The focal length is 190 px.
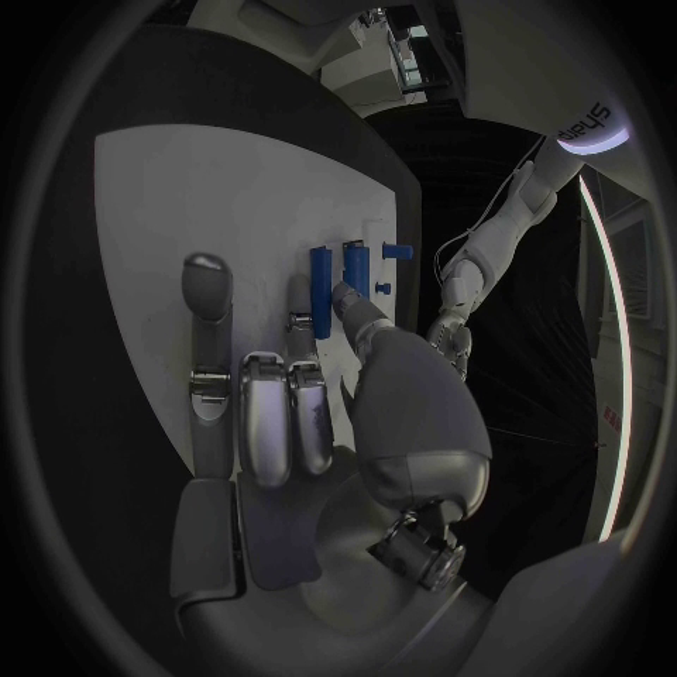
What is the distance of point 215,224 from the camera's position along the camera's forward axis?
0.08 meters

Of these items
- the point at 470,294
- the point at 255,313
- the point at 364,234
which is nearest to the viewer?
the point at 255,313

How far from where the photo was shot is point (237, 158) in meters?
0.08

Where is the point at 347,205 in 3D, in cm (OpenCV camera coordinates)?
(1.5, -10.8, 17.5)

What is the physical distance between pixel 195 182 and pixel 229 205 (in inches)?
0.83

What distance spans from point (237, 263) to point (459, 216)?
137.0 cm

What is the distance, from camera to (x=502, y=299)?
70.1 cm

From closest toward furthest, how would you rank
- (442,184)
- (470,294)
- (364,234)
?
(364,234) < (470,294) < (442,184)

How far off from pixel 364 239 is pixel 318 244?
86mm

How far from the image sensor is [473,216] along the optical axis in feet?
3.04

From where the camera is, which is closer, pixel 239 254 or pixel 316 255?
pixel 239 254

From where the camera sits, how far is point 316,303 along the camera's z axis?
137 mm

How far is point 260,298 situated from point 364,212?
16.3cm

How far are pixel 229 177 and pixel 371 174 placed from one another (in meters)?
0.20

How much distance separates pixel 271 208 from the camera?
106mm

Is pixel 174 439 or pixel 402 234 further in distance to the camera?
pixel 402 234

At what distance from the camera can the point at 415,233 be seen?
49.1cm

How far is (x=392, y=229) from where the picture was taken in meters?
0.30

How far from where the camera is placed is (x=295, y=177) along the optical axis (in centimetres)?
11.7

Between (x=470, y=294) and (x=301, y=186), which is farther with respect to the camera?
(x=470, y=294)

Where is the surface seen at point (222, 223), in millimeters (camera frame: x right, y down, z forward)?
(-58, -48, 82)

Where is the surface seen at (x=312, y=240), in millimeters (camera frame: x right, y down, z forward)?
(-16, -61, 141)

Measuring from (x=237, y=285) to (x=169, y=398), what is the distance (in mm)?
60
